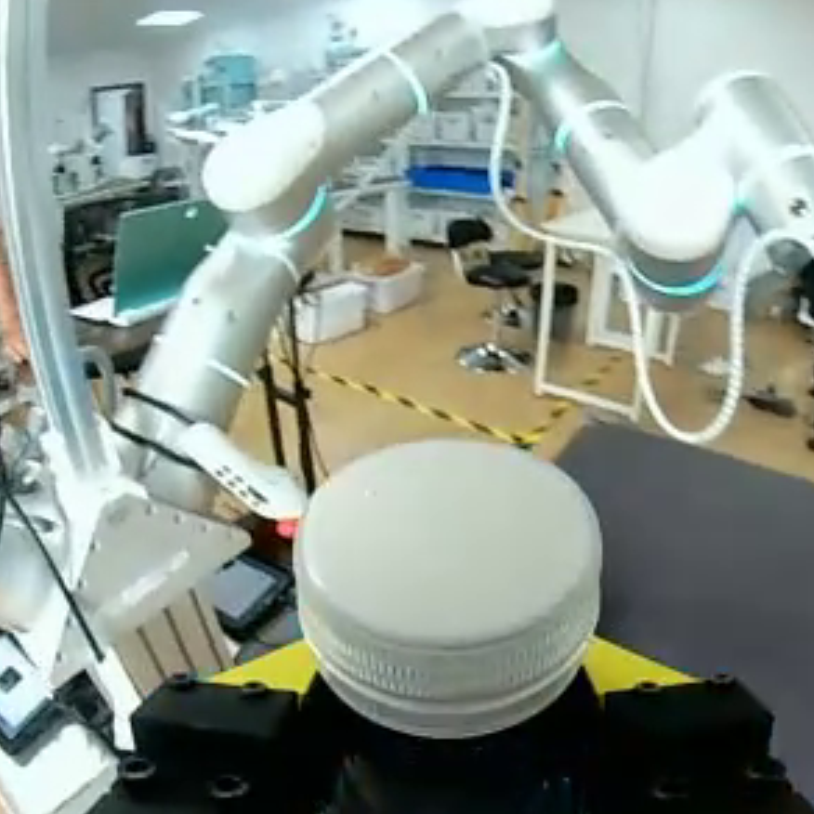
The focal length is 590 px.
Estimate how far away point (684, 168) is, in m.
0.457
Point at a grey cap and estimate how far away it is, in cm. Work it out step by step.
Position in the image: (450, 553)
Endpoints: (299, 589), (597, 589)
Apparent size = 597 − 299 = 298 px
Real size ≈ 4.4 cm
Distance = focal length × real size ÷ apparent size = 590 × 4.4 ÷ 298 = 8.7 cm
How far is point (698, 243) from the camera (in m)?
0.465
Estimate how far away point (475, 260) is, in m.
2.864
